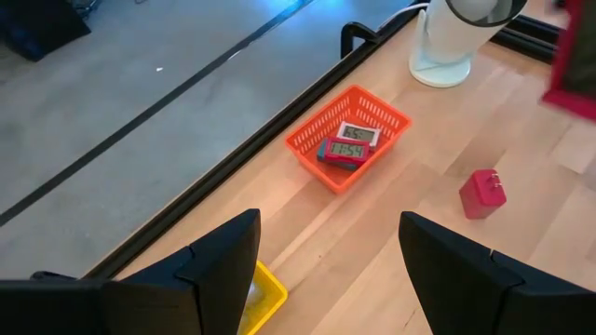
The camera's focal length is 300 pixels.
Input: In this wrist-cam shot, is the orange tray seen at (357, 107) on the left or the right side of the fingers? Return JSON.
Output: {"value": "right"}
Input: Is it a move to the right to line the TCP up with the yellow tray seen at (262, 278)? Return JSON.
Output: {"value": false}
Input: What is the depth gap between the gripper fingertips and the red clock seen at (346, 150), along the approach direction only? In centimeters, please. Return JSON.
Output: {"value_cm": 32.8}
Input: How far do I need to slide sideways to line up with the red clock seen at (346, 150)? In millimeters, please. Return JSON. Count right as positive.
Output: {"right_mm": 56}
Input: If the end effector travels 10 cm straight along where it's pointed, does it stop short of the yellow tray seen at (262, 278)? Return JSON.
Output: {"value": true}
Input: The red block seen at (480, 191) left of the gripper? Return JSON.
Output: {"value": false}
